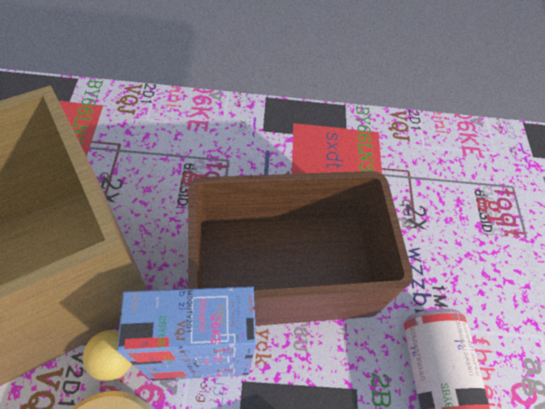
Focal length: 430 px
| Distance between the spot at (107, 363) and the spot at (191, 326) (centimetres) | 11.8 |
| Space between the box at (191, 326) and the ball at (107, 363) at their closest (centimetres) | 1.3 |
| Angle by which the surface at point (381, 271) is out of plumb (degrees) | 0 |
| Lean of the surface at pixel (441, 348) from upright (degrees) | 66 |
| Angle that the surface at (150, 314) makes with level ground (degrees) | 0 |
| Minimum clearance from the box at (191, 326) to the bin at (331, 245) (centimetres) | 0.5 |
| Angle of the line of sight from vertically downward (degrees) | 30 |
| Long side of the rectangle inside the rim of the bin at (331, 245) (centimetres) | 16.3 |
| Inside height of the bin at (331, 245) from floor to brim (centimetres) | 7.7 |
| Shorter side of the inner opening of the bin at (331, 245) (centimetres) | 9.7 |
